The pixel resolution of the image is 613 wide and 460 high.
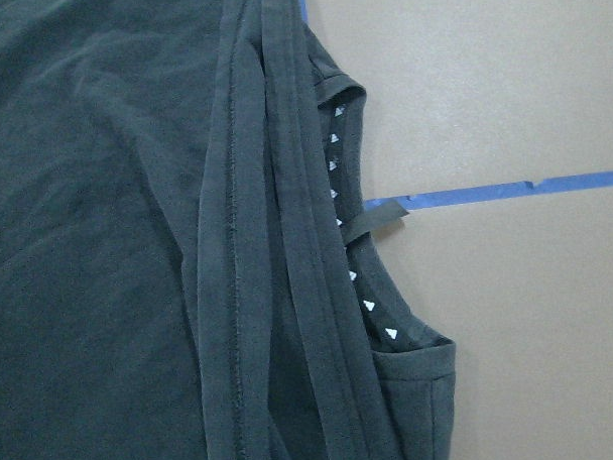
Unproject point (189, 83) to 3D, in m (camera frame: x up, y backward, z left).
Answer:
(0.104, -0.331, 0.084)

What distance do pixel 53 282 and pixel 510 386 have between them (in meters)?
0.276

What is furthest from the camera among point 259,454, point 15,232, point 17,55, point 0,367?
point 17,55

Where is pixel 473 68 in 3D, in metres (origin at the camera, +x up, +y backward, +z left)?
(0.113, -0.326, -0.116)

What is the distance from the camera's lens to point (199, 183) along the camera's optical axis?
11.84 inches

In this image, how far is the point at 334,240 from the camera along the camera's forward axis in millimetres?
271

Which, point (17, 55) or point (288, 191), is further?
point (17, 55)

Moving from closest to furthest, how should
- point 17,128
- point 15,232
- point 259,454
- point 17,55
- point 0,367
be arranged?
point 259,454 → point 0,367 → point 15,232 → point 17,128 → point 17,55

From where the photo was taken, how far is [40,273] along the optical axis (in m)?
0.293

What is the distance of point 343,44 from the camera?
34.1cm

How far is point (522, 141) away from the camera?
304mm

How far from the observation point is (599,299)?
0.875 ft

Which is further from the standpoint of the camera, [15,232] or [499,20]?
[499,20]

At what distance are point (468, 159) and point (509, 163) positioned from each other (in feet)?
0.084

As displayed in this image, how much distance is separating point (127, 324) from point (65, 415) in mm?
59

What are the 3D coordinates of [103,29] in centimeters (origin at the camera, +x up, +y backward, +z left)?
(15.3, -35.5, 15.5)

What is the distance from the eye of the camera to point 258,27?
1.098 feet

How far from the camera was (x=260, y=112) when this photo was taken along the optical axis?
0.305 meters

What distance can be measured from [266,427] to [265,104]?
0.197 meters

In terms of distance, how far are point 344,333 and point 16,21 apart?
347 millimetres

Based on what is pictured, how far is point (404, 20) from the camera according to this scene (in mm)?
344

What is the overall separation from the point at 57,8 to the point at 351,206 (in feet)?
0.911
